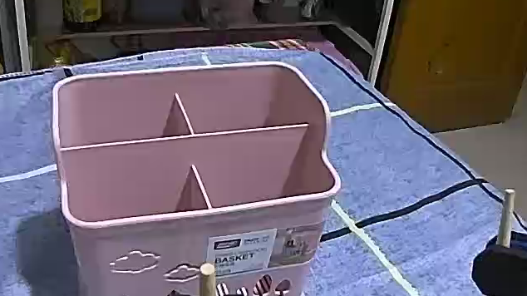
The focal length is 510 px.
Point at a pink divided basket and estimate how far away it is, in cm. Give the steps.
Pixel: (181, 168)
Edge pixels: (66, 218), (339, 186)
Size in pixels = sqrt((339 - 66)**2 + (218 - 186)**2) = 275 px
Physical size ~ 15.0 cm
Depth = focal length * physical size / size in pixels = 510 * 15.0 / 275 = 27.8 cm
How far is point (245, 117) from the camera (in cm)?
33.1
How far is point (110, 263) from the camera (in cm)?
25.7
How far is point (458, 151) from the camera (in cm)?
179.2
